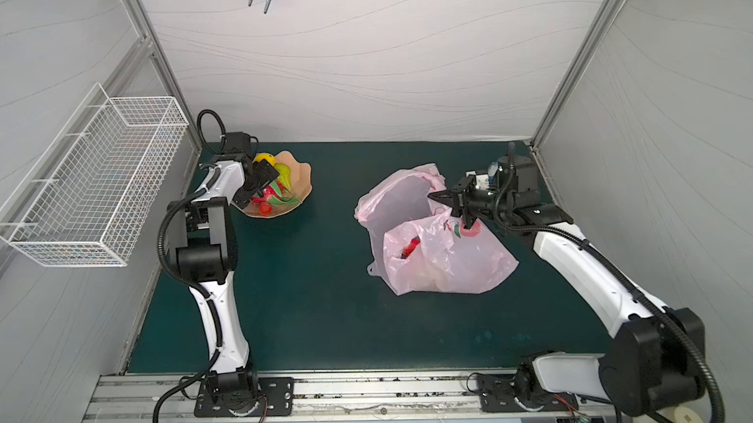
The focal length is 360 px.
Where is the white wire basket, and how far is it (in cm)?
(86, 200), 69.6 cm
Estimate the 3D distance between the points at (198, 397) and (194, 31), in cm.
89.1
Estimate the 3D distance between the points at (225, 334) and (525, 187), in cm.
58.8
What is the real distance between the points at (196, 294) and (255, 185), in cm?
37.4
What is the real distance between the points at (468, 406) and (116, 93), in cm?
102.1
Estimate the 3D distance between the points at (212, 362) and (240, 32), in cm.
79.4
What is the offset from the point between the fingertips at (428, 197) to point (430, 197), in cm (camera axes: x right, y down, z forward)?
0.1, 0.0, -1.2
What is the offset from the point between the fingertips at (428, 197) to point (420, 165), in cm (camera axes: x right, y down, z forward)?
0.3, -7.6, 11.7
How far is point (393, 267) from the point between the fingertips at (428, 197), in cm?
17.8
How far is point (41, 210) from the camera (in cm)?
60.3
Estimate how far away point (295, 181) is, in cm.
110.9
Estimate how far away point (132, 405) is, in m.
0.747
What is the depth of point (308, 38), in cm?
97.0
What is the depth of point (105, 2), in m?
0.810
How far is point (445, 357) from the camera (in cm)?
81.4
